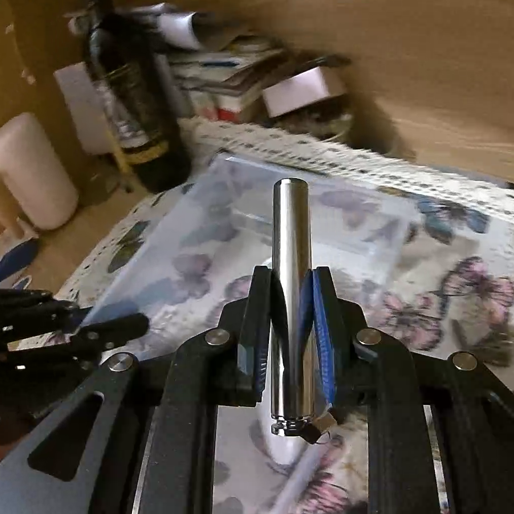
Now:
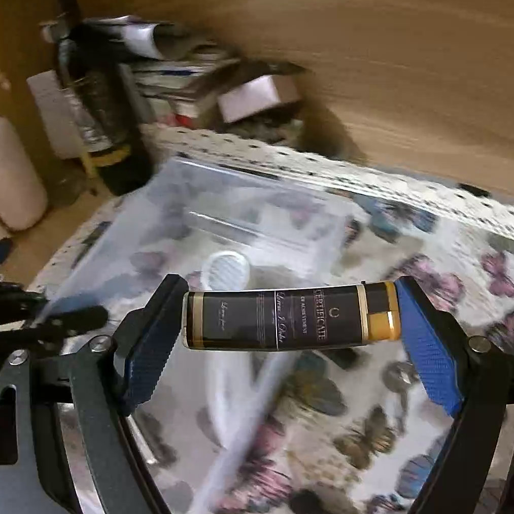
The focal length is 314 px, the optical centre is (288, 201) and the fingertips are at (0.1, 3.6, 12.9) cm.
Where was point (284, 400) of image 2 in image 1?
[344, 412]
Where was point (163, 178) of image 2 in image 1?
[207, 175]
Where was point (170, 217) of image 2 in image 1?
[214, 217]
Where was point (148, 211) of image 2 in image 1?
[191, 211]
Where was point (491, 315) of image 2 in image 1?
out of view
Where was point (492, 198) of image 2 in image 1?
out of view
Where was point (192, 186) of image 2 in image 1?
[238, 184]
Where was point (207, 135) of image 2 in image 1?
[251, 130]
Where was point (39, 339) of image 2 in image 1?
[74, 355]
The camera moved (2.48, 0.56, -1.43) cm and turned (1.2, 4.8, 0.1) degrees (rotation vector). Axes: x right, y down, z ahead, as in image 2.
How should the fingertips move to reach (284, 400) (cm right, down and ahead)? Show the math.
Match in image 1: (344, 412)
Lens distortion: too large to triangulate
Estimated depth ≈ 18.8 cm
Right of the camera ≈ -0.2 cm
Down from the camera ≈ 13.9 cm
From the fingertips = (right, down, depth) − fingertips = (-0.2, 13.9, 18.8) − (0.1, 3.6, 12.9) = (-0.3, 10.3, 5.9) cm
Would closing now pinch that exact spot? no
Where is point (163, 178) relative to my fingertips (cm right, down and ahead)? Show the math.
Match in image 1: (207, 175)
Lens distortion: too large to triangulate
Estimated depth ≈ 26.2 cm
Right of the camera ≈ -11.0 cm
Down from the camera ≈ -2.1 cm
From the fingertips = (right, down, depth) − fingertips = (-11.0, -2.1, 26.2) − (0.1, 3.6, 12.9) = (-11.1, -5.7, 13.3) cm
Would closing now pinch that exact spot? no
